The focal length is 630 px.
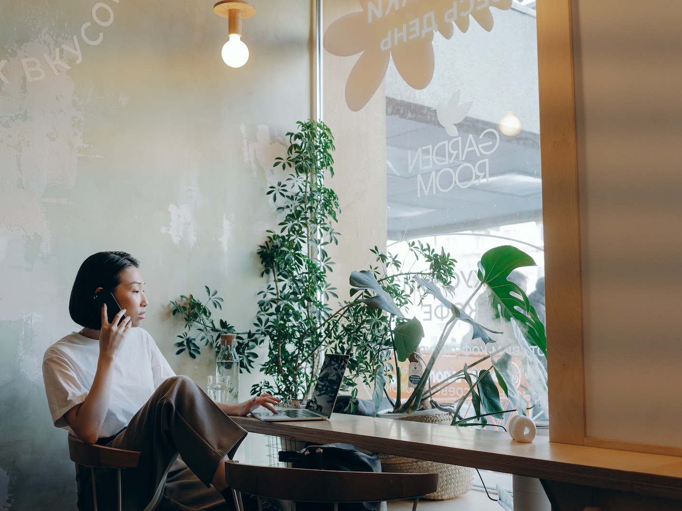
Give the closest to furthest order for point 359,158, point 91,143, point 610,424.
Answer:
1. point 610,424
2. point 91,143
3. point 359,158

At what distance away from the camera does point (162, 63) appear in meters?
3.30

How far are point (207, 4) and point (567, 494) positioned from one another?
3120 millimetres

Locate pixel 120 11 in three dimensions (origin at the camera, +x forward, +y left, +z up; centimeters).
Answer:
(316, 113, 124)

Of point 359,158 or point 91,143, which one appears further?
point 359,158

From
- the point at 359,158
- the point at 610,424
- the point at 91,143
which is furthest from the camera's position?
the point at 359,158

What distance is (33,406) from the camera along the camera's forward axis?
8.75 feet

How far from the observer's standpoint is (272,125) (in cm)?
373

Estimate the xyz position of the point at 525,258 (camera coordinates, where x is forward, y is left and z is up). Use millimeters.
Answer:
(2462, -720, -13)

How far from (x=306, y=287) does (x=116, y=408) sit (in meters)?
1.41

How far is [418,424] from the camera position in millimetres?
2264

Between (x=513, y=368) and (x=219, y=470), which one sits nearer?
(x=219, y=470)

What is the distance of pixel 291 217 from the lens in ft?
11.6

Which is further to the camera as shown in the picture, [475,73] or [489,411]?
[475,73]

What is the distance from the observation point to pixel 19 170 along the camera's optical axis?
2.73m

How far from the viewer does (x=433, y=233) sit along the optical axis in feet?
10.9

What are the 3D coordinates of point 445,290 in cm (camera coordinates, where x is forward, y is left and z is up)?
(318, -53, -18)

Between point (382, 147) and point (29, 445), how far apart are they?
237cm

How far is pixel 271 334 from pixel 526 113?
5.55 ft

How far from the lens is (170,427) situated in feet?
6.45

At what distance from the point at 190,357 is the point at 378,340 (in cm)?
99

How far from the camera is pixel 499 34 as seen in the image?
3034 mm

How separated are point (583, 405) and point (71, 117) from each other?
2.51 metres
